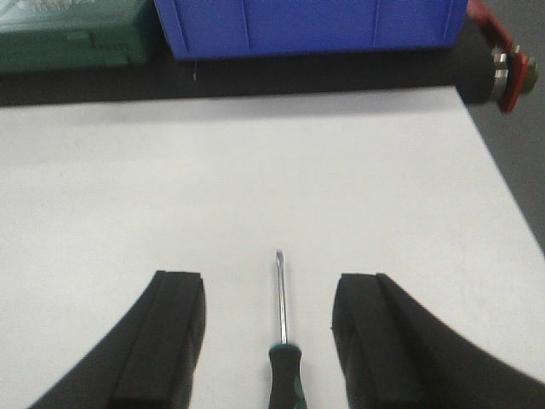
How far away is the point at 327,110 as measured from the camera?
0.608 meters

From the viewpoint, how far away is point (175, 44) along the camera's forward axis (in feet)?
2.159

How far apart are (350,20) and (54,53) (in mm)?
459

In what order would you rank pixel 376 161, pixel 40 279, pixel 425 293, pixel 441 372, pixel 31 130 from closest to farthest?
pixel 441 372, pixel 425 293, pixel 40 279, pixel 376 161, pixel 31 130

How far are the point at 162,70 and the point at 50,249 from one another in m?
0.340

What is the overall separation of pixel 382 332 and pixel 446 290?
334 mm

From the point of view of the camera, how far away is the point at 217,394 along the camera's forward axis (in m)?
0.340

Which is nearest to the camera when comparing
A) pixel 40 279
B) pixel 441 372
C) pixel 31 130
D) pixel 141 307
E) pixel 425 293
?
pixel 441 372

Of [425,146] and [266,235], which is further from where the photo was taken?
[425,146]

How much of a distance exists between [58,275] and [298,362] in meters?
0.270

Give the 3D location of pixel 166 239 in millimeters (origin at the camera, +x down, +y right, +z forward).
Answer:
(54, -115, 459)

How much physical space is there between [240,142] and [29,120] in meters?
0.348

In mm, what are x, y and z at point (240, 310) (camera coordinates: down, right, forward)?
(111, -29, 390)

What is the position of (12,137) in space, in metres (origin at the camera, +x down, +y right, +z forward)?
(-0.079, -0.385, 0.630)

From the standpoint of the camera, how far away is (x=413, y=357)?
80 millimetres

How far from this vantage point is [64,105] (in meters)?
0.683

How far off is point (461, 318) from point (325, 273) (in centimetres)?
12.4

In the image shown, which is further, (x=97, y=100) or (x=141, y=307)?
(x=97, y=100)

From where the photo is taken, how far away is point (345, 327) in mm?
99

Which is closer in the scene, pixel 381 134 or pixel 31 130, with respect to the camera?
pixel 381 134

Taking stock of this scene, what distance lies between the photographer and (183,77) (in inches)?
26.22

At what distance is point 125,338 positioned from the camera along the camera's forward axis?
8.4 centimetres

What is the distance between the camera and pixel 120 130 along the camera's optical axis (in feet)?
2.026
